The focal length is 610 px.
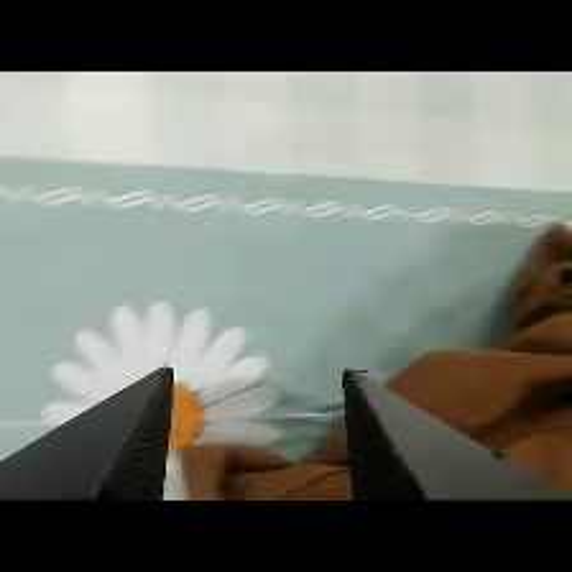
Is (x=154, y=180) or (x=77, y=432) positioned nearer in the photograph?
(x=77, y=432)

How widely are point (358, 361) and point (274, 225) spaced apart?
87 mm

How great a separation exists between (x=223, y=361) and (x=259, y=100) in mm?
141

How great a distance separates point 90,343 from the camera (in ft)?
0.984

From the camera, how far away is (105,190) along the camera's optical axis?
306 millimetres

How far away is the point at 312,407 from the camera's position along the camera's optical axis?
0.329 m

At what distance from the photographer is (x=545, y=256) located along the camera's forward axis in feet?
1.187

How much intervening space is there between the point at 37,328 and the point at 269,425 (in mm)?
126

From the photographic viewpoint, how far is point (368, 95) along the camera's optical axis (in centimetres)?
34.8

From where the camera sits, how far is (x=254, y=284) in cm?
32.4

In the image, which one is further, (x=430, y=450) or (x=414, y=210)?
(x=414, y=210)

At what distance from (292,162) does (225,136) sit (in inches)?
1.51

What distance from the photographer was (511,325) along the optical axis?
365mm

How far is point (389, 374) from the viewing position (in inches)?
13.48

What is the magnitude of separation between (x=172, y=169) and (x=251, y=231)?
0.052m

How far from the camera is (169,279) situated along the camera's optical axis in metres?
0.312

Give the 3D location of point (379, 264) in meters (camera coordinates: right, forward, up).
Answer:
(0.063, 0.344, 0.018)

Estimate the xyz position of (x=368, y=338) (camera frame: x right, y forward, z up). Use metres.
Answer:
(0.056, 0.340, -0.023)

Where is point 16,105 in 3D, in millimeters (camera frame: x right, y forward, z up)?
(-121, 297, 92)

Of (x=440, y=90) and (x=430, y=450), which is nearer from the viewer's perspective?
(x=430, y=450)

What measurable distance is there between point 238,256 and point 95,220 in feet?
0.244
